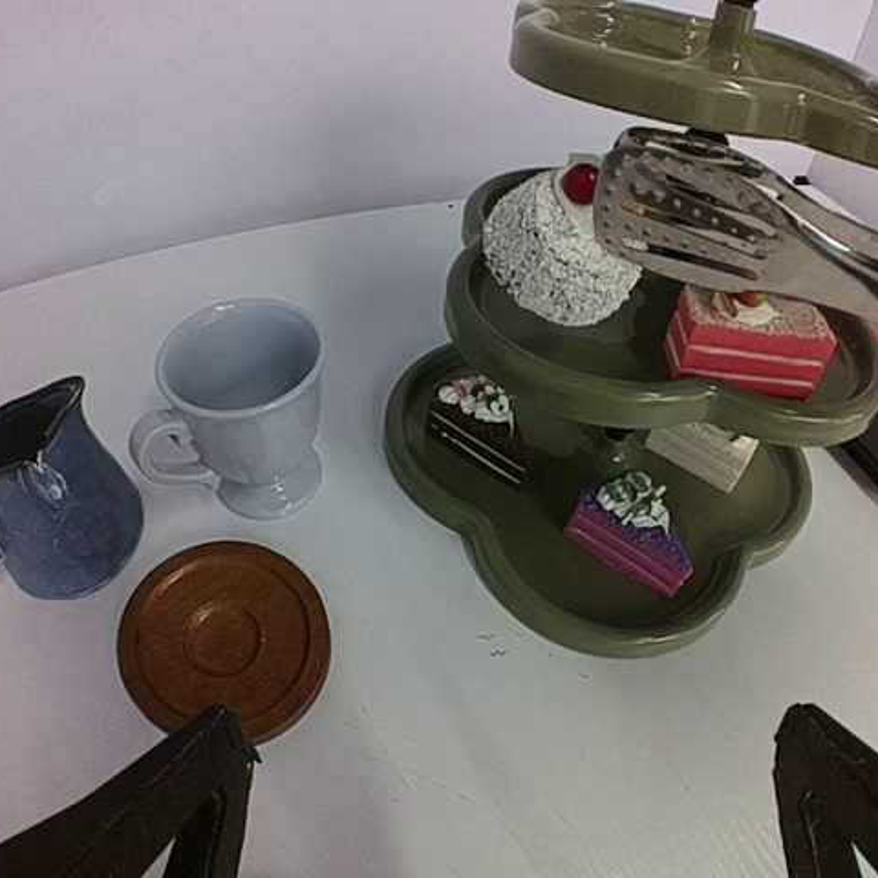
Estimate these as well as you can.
Hey, can you tell me whether the gripper is to the left of the dark-blue cup near (61,507)? Answer: nope
in the frame, does the brown saucer near (224,626) sit left or right of the dark-blue cup near (61,507)? Answer: right
After a forward step of 300 mm, would the gripper's fingertips sit short of the brown saucer near (224,626)? Answer: nope
